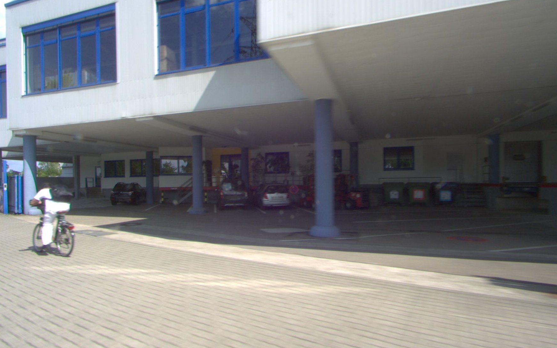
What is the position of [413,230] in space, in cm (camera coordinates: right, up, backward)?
(478, -192, -1112)

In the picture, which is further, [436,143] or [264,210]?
[436,143]

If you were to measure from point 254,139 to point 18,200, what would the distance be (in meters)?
13.5

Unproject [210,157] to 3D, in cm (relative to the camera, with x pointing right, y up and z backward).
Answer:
(-570, 130, -2614)

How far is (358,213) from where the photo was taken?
16413mm

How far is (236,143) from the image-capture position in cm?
2119

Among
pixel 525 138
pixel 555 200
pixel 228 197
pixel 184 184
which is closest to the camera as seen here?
pixel 555 200

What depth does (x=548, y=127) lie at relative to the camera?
57.9ft

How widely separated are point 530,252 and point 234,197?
13785 millimetres

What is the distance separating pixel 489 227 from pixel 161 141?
1874cm

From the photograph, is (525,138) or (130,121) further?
(525,138)

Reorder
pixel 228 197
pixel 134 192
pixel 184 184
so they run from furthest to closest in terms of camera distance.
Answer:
pixel 184 184
pixel 134 192
pixel 228 197

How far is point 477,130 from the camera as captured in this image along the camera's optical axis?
723 inches

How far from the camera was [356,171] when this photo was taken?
20793 millimetres

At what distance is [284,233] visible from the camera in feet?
34.8

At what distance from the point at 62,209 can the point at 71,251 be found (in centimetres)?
110

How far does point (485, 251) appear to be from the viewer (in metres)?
7.18

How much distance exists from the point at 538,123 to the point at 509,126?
2214mm

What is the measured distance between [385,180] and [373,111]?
998cm

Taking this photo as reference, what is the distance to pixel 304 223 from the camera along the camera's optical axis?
13209 millimetres

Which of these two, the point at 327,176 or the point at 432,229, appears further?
the point at 432,229

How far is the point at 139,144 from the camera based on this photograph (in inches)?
898

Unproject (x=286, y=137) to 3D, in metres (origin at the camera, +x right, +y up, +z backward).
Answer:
(0.53, 2.26, -20.07)
